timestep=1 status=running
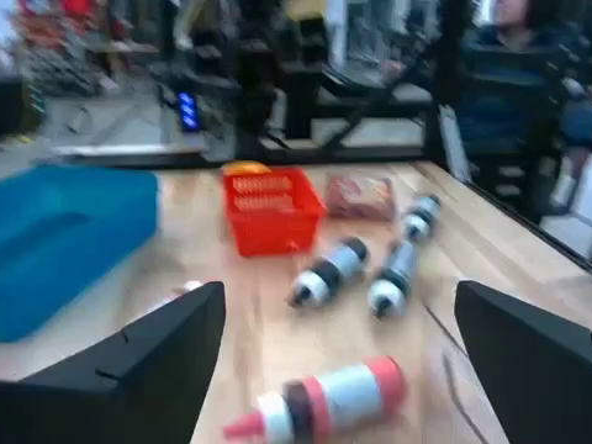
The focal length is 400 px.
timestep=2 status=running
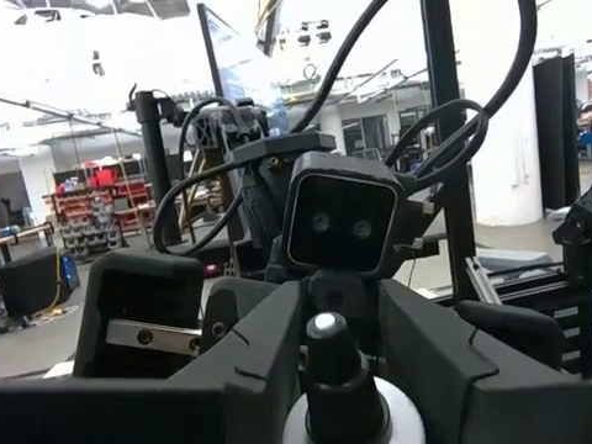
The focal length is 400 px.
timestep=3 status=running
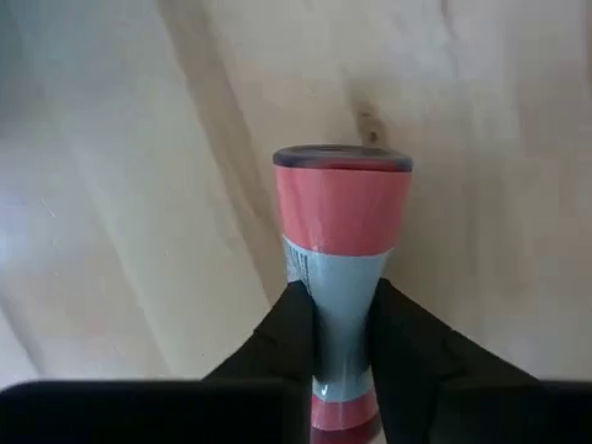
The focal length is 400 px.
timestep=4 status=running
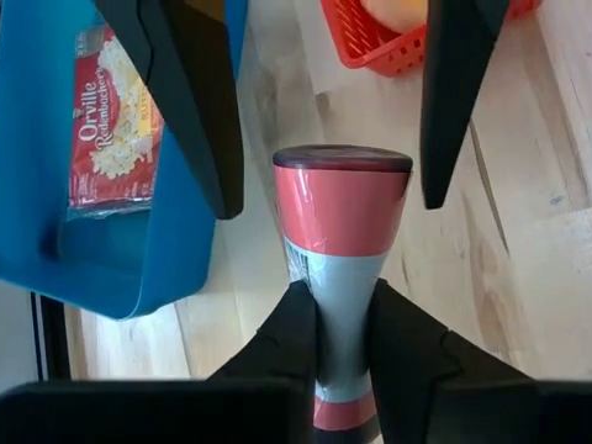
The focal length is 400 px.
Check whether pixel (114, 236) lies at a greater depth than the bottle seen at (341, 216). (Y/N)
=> Y
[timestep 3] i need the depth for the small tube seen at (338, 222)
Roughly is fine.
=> about 7 cm
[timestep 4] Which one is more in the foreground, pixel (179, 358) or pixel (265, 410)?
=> pixel (265, 410)
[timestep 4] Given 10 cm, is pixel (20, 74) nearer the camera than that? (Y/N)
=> N
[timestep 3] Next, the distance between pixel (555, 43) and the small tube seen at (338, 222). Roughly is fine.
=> about 8 cm
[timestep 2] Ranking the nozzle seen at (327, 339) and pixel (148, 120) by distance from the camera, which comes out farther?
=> pixel (148, 120)
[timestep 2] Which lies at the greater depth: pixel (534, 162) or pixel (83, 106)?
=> pixel (83, 106)
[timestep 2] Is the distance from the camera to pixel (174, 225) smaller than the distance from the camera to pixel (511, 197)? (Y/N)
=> Y
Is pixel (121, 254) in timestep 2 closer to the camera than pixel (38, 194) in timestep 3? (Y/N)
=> N
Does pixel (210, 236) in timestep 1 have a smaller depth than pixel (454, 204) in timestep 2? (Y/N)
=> Y
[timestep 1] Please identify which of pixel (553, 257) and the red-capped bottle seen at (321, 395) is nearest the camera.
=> the red-capped bottle seen at (321, 395)
